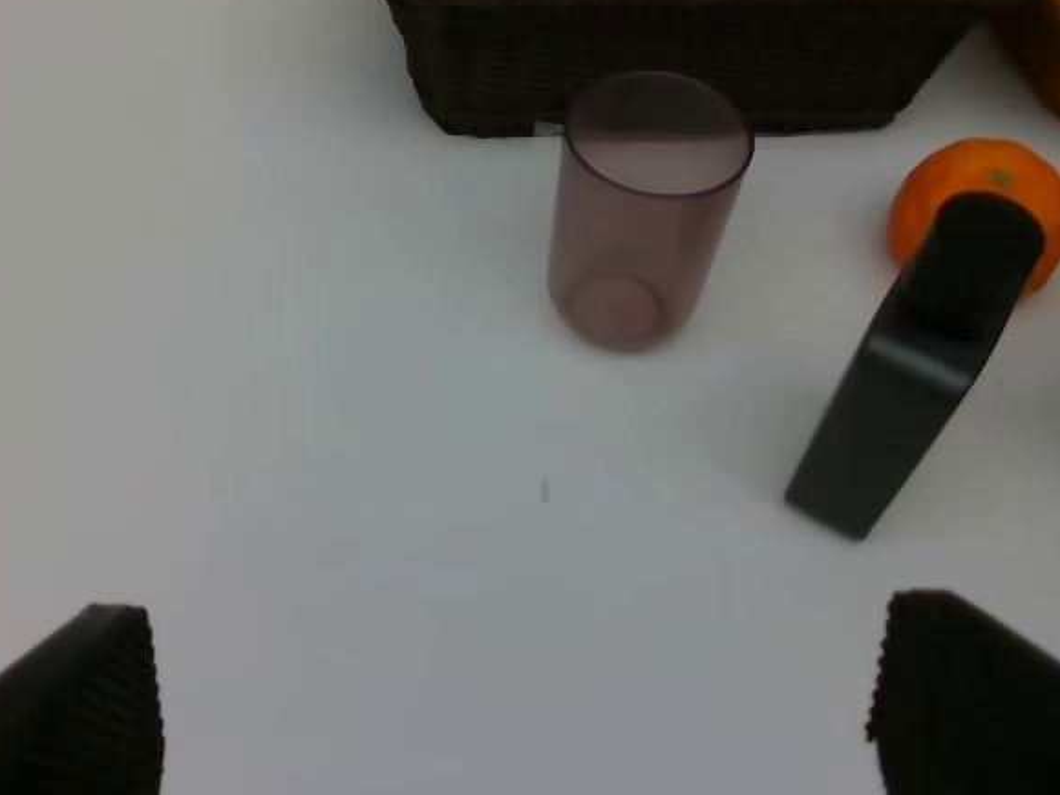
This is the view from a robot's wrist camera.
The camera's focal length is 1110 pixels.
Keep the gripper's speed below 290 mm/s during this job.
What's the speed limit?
290 mm/s
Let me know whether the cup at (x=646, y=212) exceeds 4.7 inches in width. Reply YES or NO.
NO
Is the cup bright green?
No, it's purplish and see-through.
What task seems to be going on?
Probably picking up tabletop items
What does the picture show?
A pale tabletop with a see-through purplish cup, a black object with a rounded top, an orange fruit and a dark woven basket, seen between two dark gripper fingers.
